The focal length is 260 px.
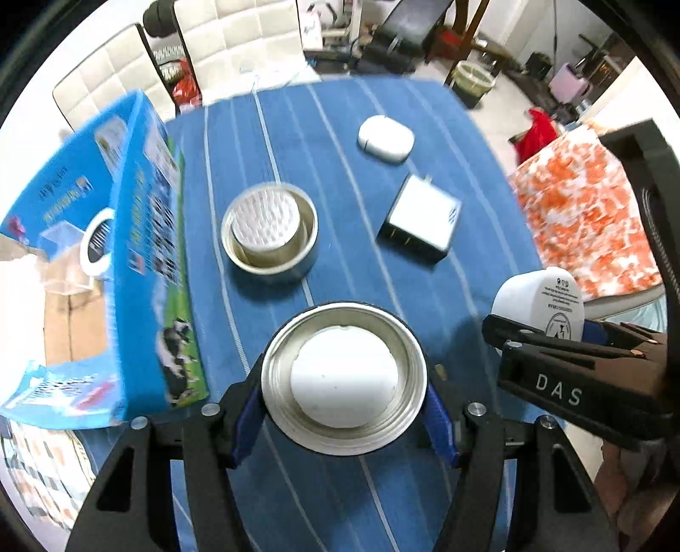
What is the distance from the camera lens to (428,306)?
21.5 cm

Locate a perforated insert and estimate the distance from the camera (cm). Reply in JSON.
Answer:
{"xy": [270, 232], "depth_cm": 17.0}

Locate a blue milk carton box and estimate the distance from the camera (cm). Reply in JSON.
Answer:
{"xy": [128, 255], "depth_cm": 11.2}

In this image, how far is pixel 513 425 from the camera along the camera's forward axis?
6.7cm

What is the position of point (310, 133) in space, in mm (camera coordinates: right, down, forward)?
(-33, -169, 243)

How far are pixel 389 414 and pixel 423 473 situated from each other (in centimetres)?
16.2

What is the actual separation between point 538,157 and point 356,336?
2.132 feet

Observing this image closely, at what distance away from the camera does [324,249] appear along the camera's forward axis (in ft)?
0.72

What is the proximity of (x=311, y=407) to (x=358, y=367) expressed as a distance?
0.02 m

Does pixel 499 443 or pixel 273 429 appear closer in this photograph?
pixel 499 443

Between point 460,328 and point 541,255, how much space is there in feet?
1.73

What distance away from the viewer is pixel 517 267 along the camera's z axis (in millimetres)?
230

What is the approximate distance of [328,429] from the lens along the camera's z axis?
92mm

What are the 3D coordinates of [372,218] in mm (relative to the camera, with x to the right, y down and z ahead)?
(28, -65, 227)

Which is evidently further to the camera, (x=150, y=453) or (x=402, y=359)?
(x=402, y=359)

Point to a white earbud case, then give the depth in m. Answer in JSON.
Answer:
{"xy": [386, 139], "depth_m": 0.229}

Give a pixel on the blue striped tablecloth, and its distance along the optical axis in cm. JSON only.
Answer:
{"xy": [323, 128], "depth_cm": 24.5}

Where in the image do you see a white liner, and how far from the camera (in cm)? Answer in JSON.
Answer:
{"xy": [344, 384], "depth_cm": 9.4}

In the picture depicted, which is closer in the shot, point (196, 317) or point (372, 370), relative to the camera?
point (372, 370)

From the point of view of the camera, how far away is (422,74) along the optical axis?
126.8 centimetres

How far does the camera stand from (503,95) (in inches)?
51.68

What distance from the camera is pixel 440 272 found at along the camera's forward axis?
0.728 ft
